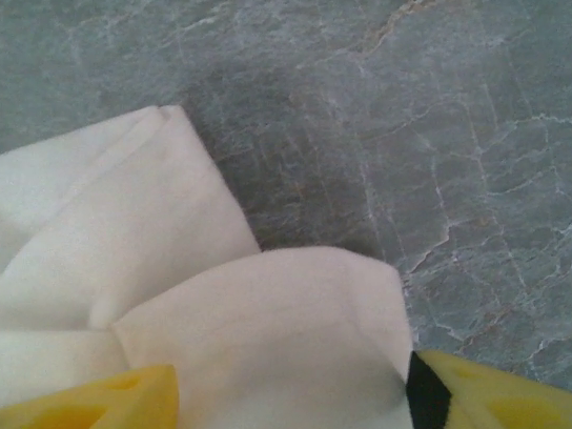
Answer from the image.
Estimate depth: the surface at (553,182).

0.127 m

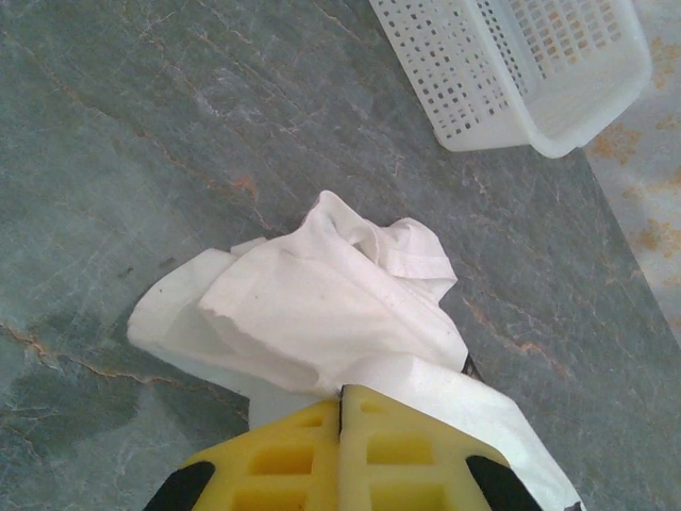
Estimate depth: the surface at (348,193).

0.327 m

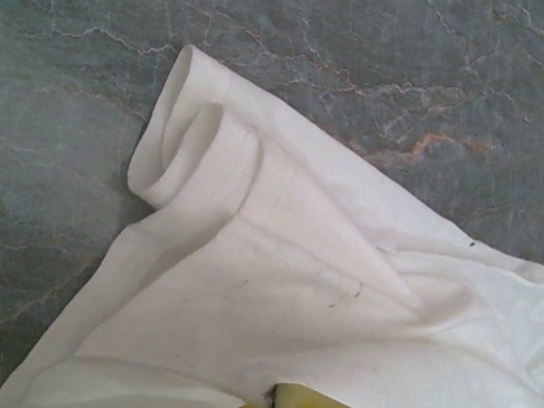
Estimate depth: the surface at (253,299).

0.228 m

